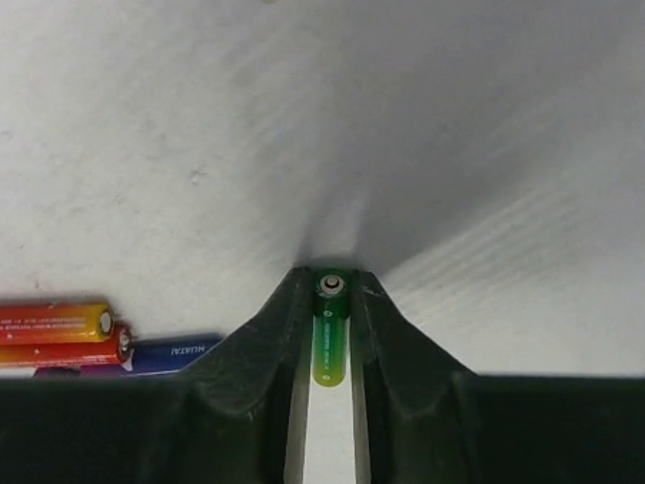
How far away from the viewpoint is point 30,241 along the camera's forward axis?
0.142 m

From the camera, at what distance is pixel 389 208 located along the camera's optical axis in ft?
0.431

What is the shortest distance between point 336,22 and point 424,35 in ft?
0.053

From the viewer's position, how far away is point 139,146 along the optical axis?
0.394 feet

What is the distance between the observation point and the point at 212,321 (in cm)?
16.5

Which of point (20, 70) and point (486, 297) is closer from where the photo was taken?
point (20, 70)

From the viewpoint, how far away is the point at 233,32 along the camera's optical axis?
0.101 m

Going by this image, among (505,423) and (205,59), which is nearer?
(505,423)

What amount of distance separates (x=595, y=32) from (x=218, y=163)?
0.261ft

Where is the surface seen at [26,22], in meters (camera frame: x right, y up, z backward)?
(-0.053, 0.040, -0.100)

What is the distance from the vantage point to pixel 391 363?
84mm

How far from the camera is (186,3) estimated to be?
97 mm

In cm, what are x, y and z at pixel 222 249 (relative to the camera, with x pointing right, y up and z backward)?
(-2.5, -0.2, -14.3)

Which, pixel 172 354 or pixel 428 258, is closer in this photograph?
pixel 428 258

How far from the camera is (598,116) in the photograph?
0.112 meters

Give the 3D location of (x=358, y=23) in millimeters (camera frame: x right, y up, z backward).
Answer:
(6, 39, -99)

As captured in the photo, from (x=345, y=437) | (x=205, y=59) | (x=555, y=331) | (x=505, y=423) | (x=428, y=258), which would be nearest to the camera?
(x=505, y=423)

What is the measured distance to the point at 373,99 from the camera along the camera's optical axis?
0.110 meters

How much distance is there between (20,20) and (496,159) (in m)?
0.097

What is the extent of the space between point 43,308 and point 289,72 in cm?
9.9

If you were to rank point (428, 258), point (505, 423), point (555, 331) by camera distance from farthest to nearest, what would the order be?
point (555, 331)
point (428, 258)
point (505, 423)

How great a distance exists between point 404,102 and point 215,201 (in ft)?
0.162

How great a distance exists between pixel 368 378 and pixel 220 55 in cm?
6.5
